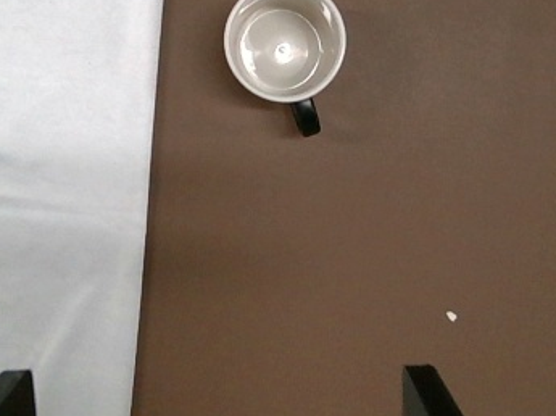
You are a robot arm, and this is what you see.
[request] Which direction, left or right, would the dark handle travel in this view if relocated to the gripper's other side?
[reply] left
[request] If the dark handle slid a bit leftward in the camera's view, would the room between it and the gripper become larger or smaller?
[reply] smaller
